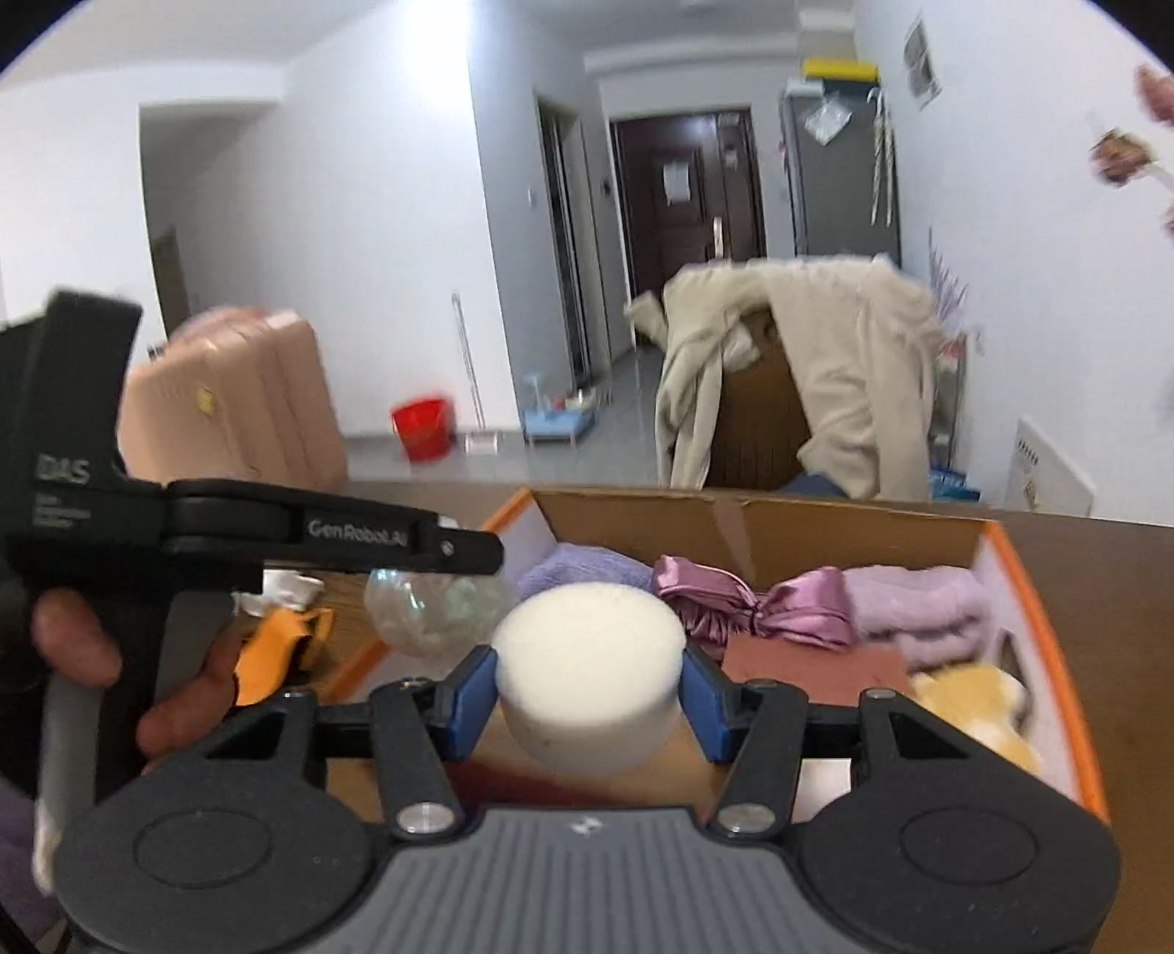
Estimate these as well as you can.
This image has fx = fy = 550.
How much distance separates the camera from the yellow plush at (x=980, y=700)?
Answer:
18.9 cm
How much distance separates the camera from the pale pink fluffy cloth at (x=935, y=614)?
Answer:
26.3 cm
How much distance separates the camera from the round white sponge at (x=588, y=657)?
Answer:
12.6 cm
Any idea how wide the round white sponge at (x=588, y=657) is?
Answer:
4.3 cm
